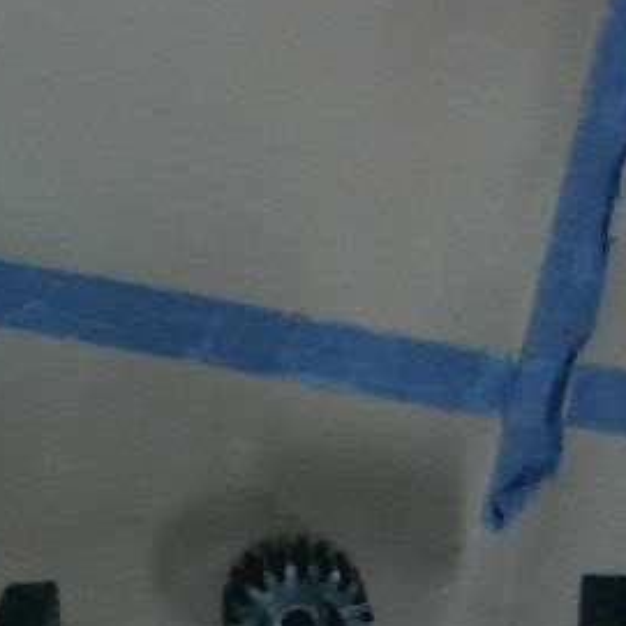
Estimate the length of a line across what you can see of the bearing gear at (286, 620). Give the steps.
Actual span ≈ 2.2 cm
Opposite edges: (225, 620), (373, 620)
Apparent span = 373 − 225 = 148 px
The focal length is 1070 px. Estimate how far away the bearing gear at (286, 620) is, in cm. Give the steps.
Distance = focal length × actual span ÷ apparent span = 1070 × 2.2 ÷ 148 = 15.9 cm
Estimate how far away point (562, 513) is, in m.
0.164
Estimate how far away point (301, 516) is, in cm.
16.2
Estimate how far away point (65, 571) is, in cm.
16.0
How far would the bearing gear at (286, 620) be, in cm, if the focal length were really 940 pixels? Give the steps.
Distance = focal length × actual span ÷ apparent span = 940 × 2.2 ÷ 148 = 14.0 cm
